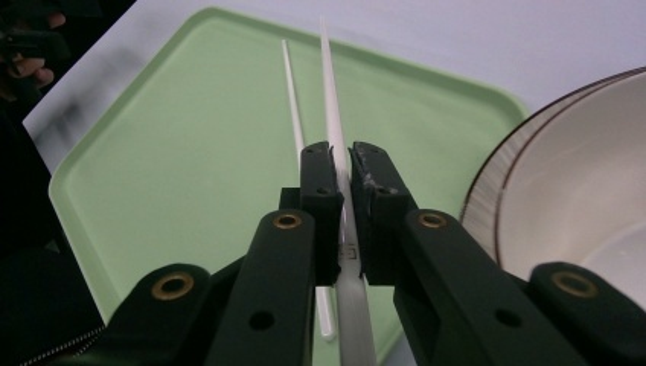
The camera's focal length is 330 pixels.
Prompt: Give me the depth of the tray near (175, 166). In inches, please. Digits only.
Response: 11.4

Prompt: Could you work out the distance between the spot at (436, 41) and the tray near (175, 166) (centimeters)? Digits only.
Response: 23.2

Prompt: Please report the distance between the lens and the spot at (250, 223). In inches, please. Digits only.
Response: 8.9

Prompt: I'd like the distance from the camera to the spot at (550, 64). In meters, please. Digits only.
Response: 0.189

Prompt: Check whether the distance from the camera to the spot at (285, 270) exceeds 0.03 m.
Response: yes

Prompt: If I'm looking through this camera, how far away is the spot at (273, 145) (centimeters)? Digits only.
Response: 25.0

